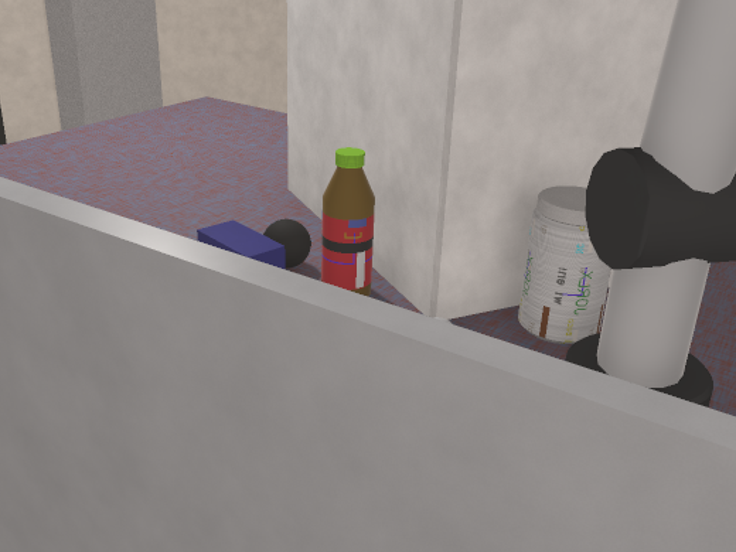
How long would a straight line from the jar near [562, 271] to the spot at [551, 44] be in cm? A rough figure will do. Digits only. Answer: 21
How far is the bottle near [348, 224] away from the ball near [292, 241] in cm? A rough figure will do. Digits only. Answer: 10
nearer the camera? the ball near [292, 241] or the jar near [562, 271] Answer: jar
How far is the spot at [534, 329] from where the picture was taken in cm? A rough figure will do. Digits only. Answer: 78
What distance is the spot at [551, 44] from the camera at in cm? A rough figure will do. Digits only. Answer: 73
